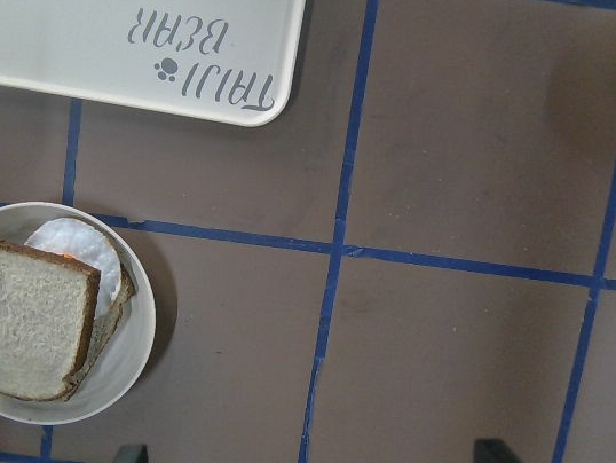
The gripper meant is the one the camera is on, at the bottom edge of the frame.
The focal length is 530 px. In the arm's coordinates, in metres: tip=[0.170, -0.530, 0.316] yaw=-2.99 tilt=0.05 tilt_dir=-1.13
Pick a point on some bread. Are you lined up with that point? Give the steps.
Bread: at (32, 315)
Where the gripper would land: (288, 303)
Offset right in the image ≈ -0.221 m
Offset up in the image ≈ -0.002 m
Image right, in the arm's axes = (cos(yaw), sin(yaw)) = (cos(-2.99), sin(-2.99)) = (-0.989, -0.151)
Image up, in the arm's axes = (-sin(yaw), cos(yaw)) = (0.151, -0.989)
Move = offset right × image right + offset up × image up = -0.221 × (-0.989, -0.151) + (-0.002) × (0.151, -0.989) = (0.218, 0.035) m
New position = tip + move = (0.170, -0.530) + (0.218, 0.035) = (0.388, -0.495) m
Distance to move = √(0.218² + 0.035²) = 0.221 m
Lined up (within 0.02 m)? 0.221 ≥ 0.02, so no
